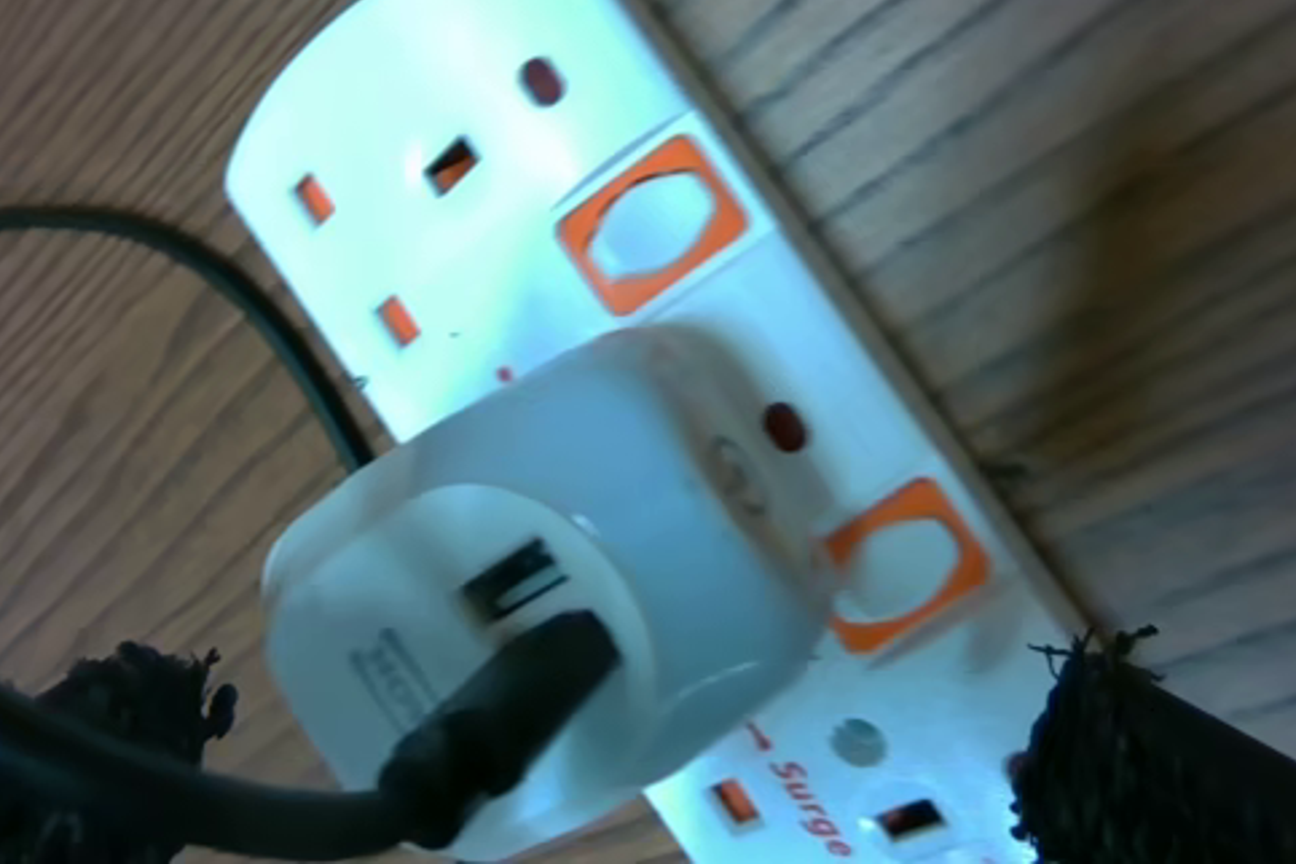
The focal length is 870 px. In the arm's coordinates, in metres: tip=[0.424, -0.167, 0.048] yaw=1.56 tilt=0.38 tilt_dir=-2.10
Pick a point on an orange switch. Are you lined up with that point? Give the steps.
Orange switch: at (650, 237)
Going straight down, the gripper lands at: (626, 697)
Error right in the image ≈ -0.007 m (measured in the arm's xy plane; from this camera angle, the point appears right of the landing spot)
Error up in the image ≈ 0.047 m
Image right, in the arm's axes = (cos(yaw), sin(yaw)) = (cos(1.56), sin(1.56)) = (0.011, 1.000)
Image up, in the arm's axes = (-sin(yaw), cos(yaw)) = (-1.000, 0.011)
Move = error right × image right + error up × image up = -0.007 × (0.011, 1.000) + 0.047 × (-1.000, 0.011) = (-0.047, -0.006) m
New position = tip + move = (0.424, -0.167) + (-0.047, -0.006) = (0.377, -0.173) m
Distance to move = √((-0.047)² + (-0.006)²) = 0.047 m
Lined up (within 0.02 m)? 0.047 ≥ 0.02, so no
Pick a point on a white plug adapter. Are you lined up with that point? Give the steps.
White plug adapter: at (586, 556)
Going straight down, the gripper lands at: (626, 697)
Error right in the image ≈ -0.001 m
Error up in the image ≈ 0.019 m
Image right, in the arm's axes = (cos(yaw), sin(yaw)) = (cos(1.56), sin(1.56)) = (0.011, 1.000)
Image up, in the arm's axes = (-sin(yaw), cos(yaw)) = (-1.000, 0.011)
Move = error right × image right + error up × image up = -0.001 × (0.011, 1.000) + 0.019 × (-1.000, 0.011) = (-0.019, -0.001) m
New position = tip + move = (0.424, -0.167) + (-0.019, -0.001) = (0.405, -0.168) m
Distance to move = √((-0.019)² + (-0.001)²) = 0.019 m
Lined up (within 0.02 m)? 0.019 < 0.02, so yes
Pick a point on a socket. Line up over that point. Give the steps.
Socket: at (446, 84)
Going straight down, the gripper lands at: (626, 697)
Error right in the image ≈ -0.036 m
Error up in the image ≈ 0.067 m
Image right, in the arm's axes = (cos(yaw), sin(yaw)) = (cos(1.56), sin(1.56)) = (0.011, 1.000)
Image up, in the arm's axes = (-sin(yaw), cos(yaw)) = (-1.000, 0.011)
Move = error right × image right + error up × image up = -0.036 × (0.011, 1.000) + 0.067 × (-1.000, 0.011) = (-0.067, -0.035) m
New position = tip + move = (0.424, -0.167) + (-0.067, -0.035) = (0.357, -0.202) m
Distance to move = √((-0.067)² + (-0.035)²) = 0.076 m
Lined up before moving (within 0.02 m)? 0.076 ≥ 0.02, so no
